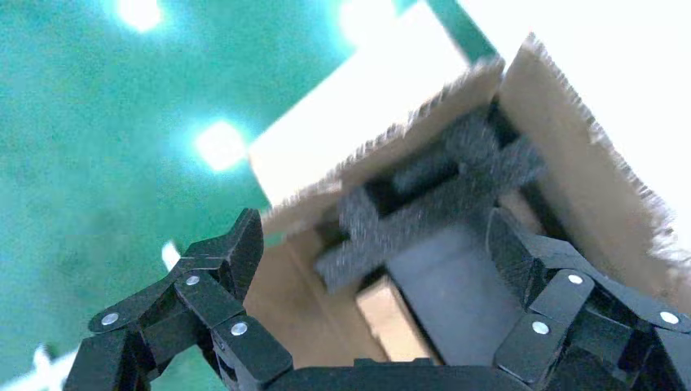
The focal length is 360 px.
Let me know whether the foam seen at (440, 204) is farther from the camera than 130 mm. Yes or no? yes
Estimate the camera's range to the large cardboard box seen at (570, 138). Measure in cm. I'd estimate 21.6 cm.
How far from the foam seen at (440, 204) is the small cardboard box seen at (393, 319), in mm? Looks like 120 mm.
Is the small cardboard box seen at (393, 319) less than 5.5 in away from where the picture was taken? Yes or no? no
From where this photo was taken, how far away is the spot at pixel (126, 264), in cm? It's 56.7 cm away.
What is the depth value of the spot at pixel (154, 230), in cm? Depth: 53.7 cm.
